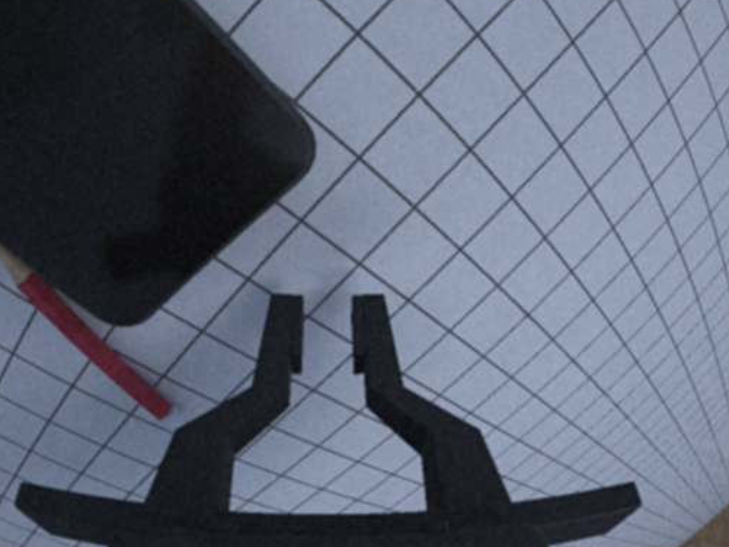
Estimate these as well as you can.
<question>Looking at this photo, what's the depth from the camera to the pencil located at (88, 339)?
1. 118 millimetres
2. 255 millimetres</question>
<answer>1</answer>
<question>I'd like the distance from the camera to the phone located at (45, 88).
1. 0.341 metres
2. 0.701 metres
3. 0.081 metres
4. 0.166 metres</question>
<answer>3</answer>
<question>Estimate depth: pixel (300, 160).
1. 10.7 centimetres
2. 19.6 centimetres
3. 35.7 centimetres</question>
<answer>1</answer>
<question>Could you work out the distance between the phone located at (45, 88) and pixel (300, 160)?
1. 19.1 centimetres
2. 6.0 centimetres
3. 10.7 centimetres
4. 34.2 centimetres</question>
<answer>2</answer>
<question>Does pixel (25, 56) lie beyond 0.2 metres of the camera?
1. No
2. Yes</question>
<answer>1</answer>
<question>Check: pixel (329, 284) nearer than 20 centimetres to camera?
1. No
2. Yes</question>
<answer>2</answer>
